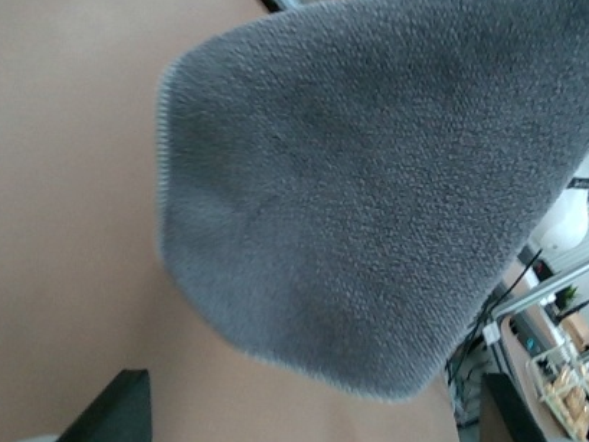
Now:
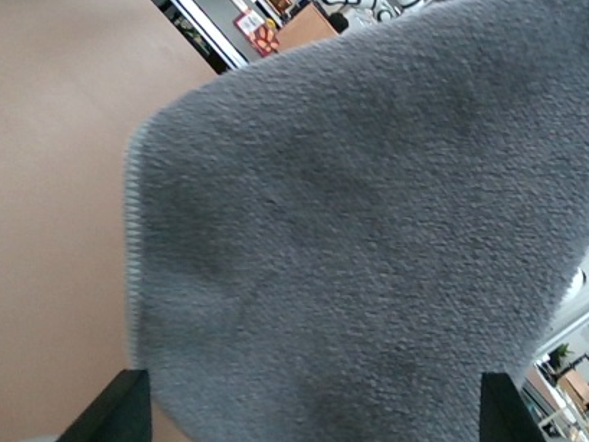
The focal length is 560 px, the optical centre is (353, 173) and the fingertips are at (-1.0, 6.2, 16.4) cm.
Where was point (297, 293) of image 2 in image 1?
[294, 214]
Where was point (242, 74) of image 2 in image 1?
[258, 26]
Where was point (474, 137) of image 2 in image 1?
[458, 97]
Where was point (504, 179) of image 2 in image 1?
[480, 137]
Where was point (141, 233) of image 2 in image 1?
[169, 154]
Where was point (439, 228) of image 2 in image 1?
[419, 173]
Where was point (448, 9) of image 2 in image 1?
out of view
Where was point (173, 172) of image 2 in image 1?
[195, 107]
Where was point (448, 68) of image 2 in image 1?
[437, 36]
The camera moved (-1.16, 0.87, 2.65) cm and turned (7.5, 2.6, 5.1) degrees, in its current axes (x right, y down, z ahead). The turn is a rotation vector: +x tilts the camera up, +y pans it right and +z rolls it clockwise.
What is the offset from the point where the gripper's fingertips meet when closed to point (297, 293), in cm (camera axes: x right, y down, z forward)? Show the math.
In image 1: (294, 214)
Lens distortion: small
With the camera's turn undone = (294, 214) rotated by (-7.5, -2.6, -5.1) degrees = (274, 296)
Shift in x = 274 − 297 = -23 px
Pixels from centre = 274 − 353 = -79 px
Depth = (focal length × move right − pixels from centre × move ahead) ÷ shift = (560 × (-1.16) − (-79) × 2.65) ÷ (-23) = (-649.6 − (-209.35)) ÷ (-23) = -440.25 ÷ (-23) = 19.1 cm
Right of the camera = (x − centre x) × depth ÷ focal length = (297 − 353) × 19.1 ÷ 560 = -1.9 cm
Down from the camera = (y − centre y) × depth ÷ focal length = (293 − 173) × 19.1 ÷ 560 = 4.1 cm
Offset = (right, down, depth) − fingertips = (-1.9, 4.1, 19.1) − (-1.0, 6.2, 16.4) = (-0.9, -2.1, 2.7) cm
Between the fingers? no
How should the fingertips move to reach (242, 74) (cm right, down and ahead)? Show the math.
In image 1: (258, 26)
Lens distortion: small
With the camera's turn undone = (258, 26) rotated by (-7.5, -2.6, -5.1) degrees = (225, 111)
Shift in y = 111 − 74 = 37 px
Pixels from centre = 111 − 173 = -62 px
Depth = (focal length × move down − pixels from centre × move ahead) ÷ shift = (560 × 0.87 − (-62) × 2.65) ÷ 37 = (487.2 − (-164.3)) ÷ 37 = 651.5 ÷ 37 = 17.6 cm
Right of the camera = (x − centre x) × depth ÷ focal length = (242 − 353) × 17.6 ÷ 560 = -3.5 cm
Down from the camera = (y − centre y) × depth ÷ focal length = (74 − 173) × 17.6 ÷ 560 = -3.1 cm
Offset = (right, down, depth) − fingertips = (-3.5, -3.1, 17.6) − (-1.0, 6.2, 16.4) = (-2.5, -9.3, 1.2) cm
Between the fingers? no
